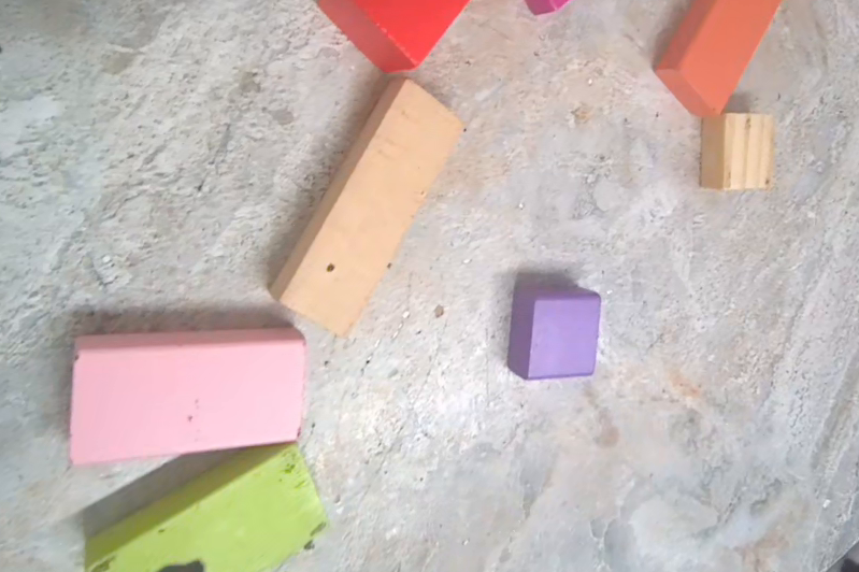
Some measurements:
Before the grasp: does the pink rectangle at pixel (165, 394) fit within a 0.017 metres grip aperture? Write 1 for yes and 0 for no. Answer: 0
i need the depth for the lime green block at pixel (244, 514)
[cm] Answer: 21.1
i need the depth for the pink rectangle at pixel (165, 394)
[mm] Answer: 197
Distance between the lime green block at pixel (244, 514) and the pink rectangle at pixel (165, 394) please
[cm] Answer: 4.2
